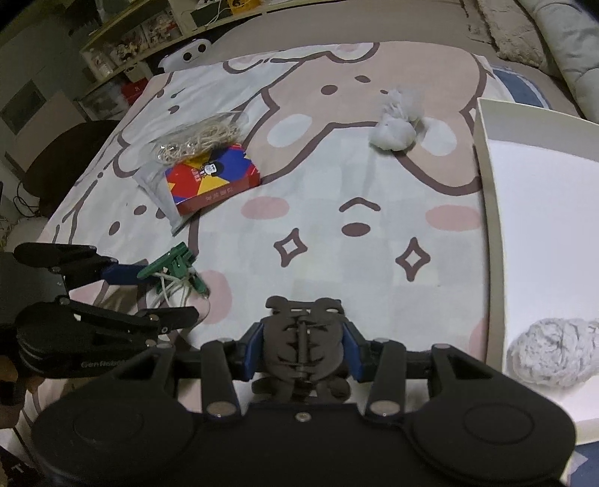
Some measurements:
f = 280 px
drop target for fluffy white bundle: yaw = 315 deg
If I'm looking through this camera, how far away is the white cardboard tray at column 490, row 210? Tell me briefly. 6.7 inches from the camera.
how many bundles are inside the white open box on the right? There is one bundle in the box.
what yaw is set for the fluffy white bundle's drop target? 315 deg
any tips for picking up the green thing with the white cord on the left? Grip the green body, avoid snagging the cord.
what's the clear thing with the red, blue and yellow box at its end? It's a clear plastic bag.
